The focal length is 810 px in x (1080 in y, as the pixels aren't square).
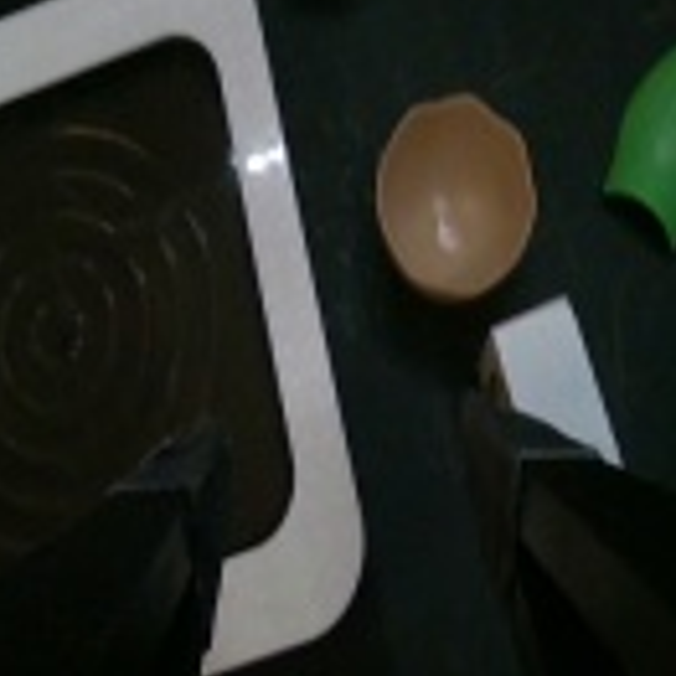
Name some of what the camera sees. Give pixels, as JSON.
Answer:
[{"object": "white scale", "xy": [7, 338]}]

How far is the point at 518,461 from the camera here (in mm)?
118

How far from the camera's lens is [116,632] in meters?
0.080

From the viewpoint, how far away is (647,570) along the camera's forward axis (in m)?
0.088

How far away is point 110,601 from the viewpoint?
85mm
